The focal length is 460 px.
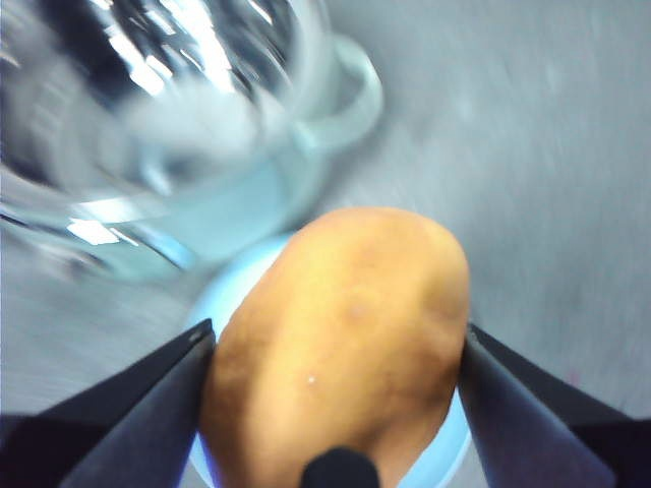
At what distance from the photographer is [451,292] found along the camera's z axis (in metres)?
0.111

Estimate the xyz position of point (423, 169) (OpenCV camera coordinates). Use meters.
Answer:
(0.077, -0.062, 0.390)

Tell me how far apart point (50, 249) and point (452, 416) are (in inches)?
10.83

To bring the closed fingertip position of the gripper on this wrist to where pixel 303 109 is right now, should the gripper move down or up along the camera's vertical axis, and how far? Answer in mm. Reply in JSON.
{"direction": "up", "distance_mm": 102}

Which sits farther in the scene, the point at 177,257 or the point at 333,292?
the point at 177,257

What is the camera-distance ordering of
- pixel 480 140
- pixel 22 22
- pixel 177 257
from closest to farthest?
pixel 177 257 → pixel 22 22 → pixel 480 140

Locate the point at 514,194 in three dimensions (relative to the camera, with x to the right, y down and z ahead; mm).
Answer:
(150, -40, 381)

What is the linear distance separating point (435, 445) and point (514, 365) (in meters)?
0.240

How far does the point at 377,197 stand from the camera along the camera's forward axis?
1.252ft

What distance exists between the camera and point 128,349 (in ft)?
1.111

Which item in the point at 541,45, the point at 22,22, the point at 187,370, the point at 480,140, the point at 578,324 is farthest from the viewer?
the point at 541,45

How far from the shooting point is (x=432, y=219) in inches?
14.76

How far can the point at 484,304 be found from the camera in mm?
352

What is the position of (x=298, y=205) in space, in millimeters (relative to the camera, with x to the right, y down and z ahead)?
(-26, -27, 335)

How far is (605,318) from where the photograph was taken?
34.8 centimetres

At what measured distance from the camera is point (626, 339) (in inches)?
13.50

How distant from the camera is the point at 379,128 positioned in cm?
40.4

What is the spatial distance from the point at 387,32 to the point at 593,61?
0.191 metres

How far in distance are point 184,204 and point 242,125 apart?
161 mm

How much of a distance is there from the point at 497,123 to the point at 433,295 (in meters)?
0.341

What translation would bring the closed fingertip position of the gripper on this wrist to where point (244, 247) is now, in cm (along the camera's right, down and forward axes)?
(-6.3, -2.2, 18.8)

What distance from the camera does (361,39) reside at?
0.435 m

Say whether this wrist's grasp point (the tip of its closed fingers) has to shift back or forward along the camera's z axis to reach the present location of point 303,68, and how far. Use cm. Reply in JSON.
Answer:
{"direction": "forward", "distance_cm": 13.1}

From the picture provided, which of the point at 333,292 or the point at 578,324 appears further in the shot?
the point at 578,324

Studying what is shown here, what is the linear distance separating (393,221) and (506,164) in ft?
1.011

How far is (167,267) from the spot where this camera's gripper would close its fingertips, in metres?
0.184

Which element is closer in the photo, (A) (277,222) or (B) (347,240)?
(B) (347,240)
